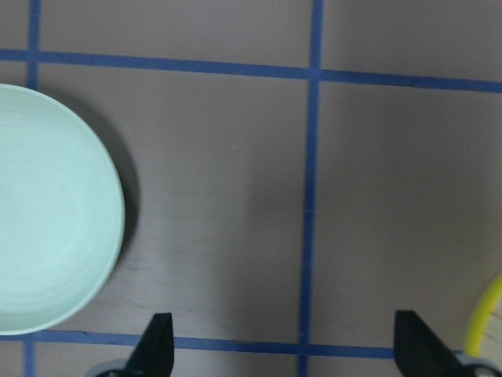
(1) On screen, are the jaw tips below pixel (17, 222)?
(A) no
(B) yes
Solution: B
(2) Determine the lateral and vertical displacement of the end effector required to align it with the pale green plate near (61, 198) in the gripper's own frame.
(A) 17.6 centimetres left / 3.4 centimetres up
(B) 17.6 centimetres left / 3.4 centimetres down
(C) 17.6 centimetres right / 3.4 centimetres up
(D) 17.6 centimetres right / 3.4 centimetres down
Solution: A
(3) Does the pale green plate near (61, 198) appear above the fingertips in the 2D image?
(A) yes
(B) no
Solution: A
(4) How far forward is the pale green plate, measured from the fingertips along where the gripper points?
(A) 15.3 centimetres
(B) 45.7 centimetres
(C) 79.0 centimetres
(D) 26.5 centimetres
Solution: A
